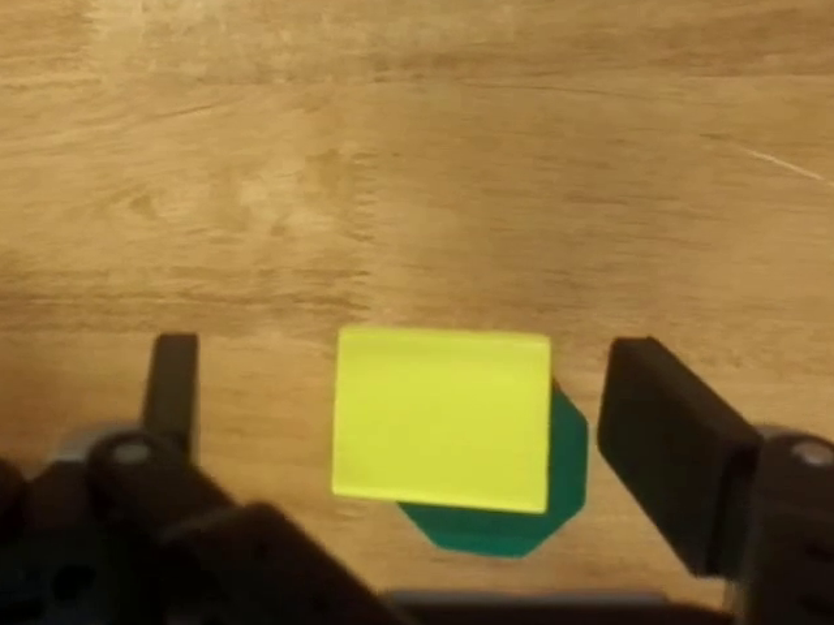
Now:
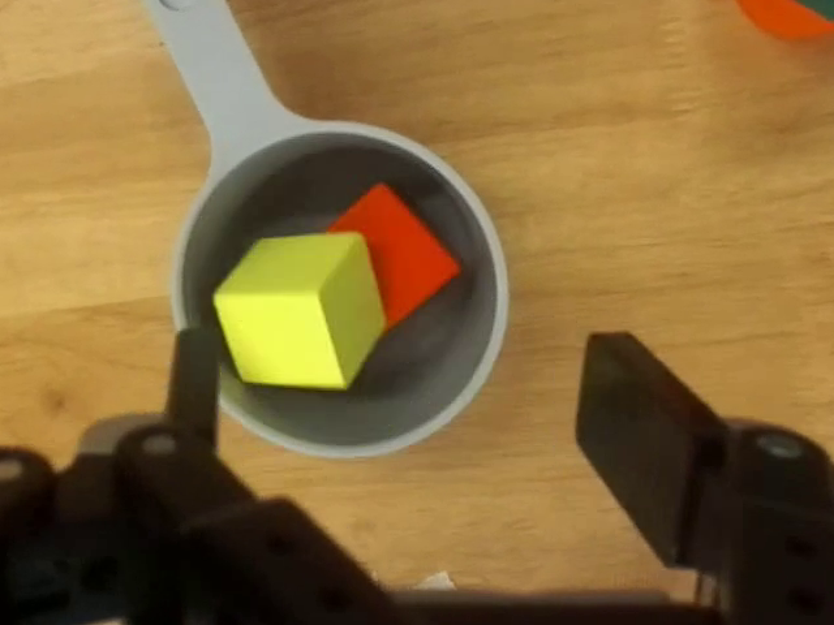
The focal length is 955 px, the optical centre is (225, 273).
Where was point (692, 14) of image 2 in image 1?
hidden
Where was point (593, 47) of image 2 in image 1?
[273, 432]
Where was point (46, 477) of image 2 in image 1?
on the gripper
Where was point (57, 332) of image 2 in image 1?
out of view
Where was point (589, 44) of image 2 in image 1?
[270, 429]
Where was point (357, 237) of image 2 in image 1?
out of view
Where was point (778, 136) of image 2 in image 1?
[434, 565]
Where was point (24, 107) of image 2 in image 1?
out of view
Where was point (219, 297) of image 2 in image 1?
out of view
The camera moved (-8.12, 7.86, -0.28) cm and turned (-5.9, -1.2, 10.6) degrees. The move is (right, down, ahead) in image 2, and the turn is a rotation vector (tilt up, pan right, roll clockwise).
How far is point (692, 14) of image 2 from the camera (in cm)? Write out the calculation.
In image 1: hidden, so can't triangulate
Depth by eye ≈ 26.7 cm
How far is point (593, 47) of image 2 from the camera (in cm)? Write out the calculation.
In image 1: (273, 432)
Lens distortion: small
Corrected for the turn = (273, 432) rotated by (5.9, 1.2, -10.6) degrees = (311, 320)
Disparity in x = 311 - 593 = -282 px
Pixels from centre = 311 - 225 = 86 px
Depth = (focal length * move right - pixels from centre * move ahead) / disparity = (955 * (-8.12) - 86 * (-0.28)) / (-282) = (-7754.6 - (-24.08)) / (-282) = -7730.52 / (-282) = 27.4 cm
